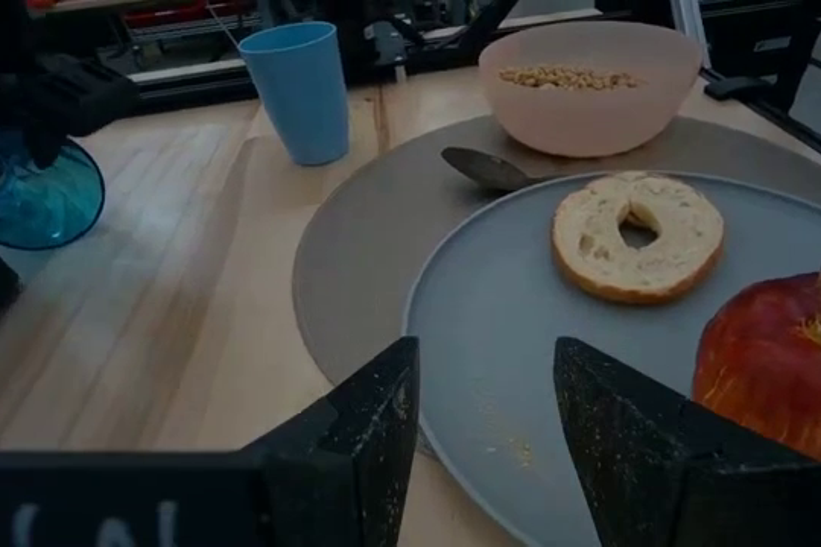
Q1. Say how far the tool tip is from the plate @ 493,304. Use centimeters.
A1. The gap from the gripper tips to the plate @ 493,304 is around 16.3 cm.

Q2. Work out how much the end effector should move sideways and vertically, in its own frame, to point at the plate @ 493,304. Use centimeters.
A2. To center the plate @ 493,304 on the tool axis, the gripper moves 1.3 cm to the right and 5.1 cm down.

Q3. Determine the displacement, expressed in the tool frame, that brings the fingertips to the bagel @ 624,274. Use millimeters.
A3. The fingertips will meet the bagel @ 624,274 after a gripper-frame move of 83 mm to the right, 33 mm down and 153 mm forward.

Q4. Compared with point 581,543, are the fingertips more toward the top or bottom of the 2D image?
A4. The fingertips are nearer the top of the 2D image than point 581,543.

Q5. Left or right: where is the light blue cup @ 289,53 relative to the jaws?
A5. Relative to the end effector, the light blue cup @ 289,53 falls on the left.

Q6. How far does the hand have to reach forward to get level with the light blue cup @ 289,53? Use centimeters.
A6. Looking down the gripper's axis, the fingertips are behind the light blue cup @ 289,53 by 30.3 cm.

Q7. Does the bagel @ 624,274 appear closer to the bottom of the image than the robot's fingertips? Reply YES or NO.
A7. NO.

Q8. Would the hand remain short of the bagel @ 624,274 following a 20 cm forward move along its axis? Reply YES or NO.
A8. NO

